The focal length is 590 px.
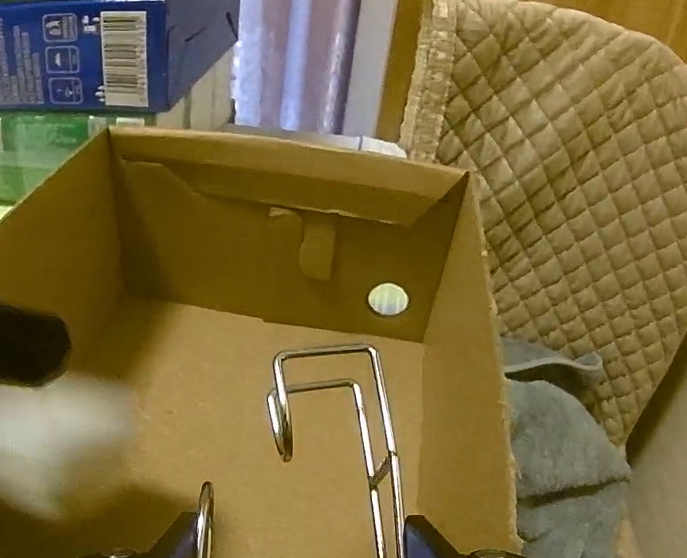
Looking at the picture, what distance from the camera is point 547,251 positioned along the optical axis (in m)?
0.64

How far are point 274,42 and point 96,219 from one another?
122.4 centimetres

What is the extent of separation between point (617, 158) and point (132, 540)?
22.74 inches

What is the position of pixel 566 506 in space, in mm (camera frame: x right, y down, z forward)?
(244, 235, 578)

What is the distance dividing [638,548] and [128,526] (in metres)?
0.82

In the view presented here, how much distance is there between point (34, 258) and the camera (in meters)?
0.27

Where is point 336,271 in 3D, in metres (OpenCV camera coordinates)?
(-0.004, -0.005, 0.367)

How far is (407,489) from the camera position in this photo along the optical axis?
30.4cm

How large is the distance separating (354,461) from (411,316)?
4.28 inches

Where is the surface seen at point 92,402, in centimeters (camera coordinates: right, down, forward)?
(-14.4, 6.8, 31.7)

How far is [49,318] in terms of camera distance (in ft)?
0.44

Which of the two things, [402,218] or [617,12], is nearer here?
[402,218]

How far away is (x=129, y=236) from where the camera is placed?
14.35 inches

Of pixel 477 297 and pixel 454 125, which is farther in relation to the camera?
pixel 454 125

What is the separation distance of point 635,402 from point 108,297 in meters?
0.67

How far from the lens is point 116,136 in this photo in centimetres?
32.5

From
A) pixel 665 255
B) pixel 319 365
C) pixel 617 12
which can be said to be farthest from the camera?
pixel 665 255

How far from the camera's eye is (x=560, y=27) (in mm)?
531

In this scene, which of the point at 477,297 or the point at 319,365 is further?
the point at 319,365

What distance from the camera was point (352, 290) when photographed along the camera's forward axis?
14.72 inches

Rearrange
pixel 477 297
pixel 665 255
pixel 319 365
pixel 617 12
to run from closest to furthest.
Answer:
1. pixel 477 297
2. pixel 319 365
3. pixel 617 12
4. pixel 665 255

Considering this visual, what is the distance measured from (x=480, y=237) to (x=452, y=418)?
0.269 ft

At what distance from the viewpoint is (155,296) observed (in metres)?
0.39
